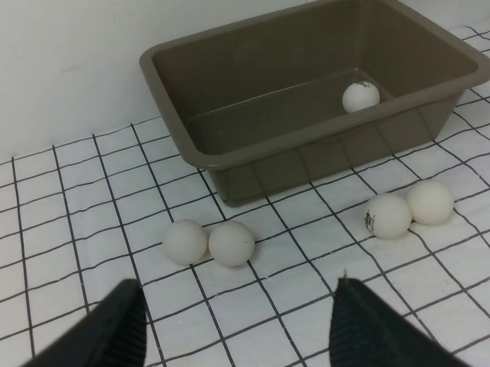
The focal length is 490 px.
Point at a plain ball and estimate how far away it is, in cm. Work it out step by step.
Position in the image: (231, 240)
Edge pixels: (221, 223), (242, 264)
Apparent span = √((242 - 221)² + (264 - 223)²) = 46 px
Real span ≈ 3.9 cm
Distance from the camera = focal length × real span / apparent span = 490 × 3.9 / 46 = 41.5 cm
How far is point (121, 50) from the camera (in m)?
0.543
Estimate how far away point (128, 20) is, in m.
0.523
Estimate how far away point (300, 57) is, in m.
0.595
